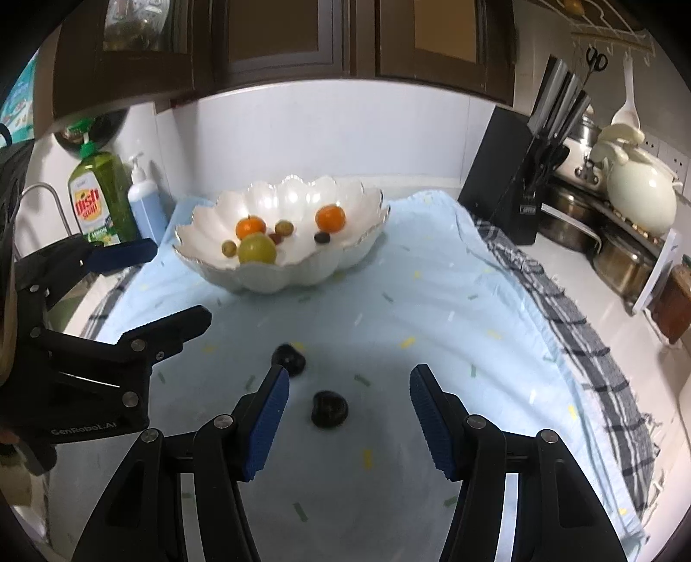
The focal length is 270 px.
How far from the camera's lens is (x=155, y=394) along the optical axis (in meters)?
0.187

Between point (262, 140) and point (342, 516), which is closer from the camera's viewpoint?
point (342, 516)

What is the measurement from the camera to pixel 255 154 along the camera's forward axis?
396mm

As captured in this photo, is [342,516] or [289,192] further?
[289,192]

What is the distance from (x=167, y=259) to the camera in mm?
361

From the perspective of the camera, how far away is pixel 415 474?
0.147 m

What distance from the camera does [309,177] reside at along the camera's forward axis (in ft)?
1.467

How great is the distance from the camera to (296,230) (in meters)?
0.393

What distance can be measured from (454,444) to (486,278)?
0.279 metres

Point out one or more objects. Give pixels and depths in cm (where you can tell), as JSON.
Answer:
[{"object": "cream kettle", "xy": [639, 195]}, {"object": "black knife block", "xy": [518, 182], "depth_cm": 32.6}, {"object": "blue pump bottle", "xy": [145, 203], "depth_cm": 33.0}, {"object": "white scalloped bowl", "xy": [367, 242], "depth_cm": 26.8}, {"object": "checked towel", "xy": [583, 337]}, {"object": "green dish soap bottle", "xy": [97, 197]}]

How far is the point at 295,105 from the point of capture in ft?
1.158

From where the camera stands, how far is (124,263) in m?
0.134

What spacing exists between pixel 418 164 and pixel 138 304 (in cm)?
53.2

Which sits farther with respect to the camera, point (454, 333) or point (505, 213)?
point (505, 213)

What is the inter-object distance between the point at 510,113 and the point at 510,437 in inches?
17.61

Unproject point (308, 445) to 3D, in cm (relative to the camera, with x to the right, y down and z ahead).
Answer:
(-2.9, 10.4, 16.6)

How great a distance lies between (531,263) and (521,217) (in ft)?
0.277

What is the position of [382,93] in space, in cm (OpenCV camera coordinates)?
(5.9, -35.6, 36.1)
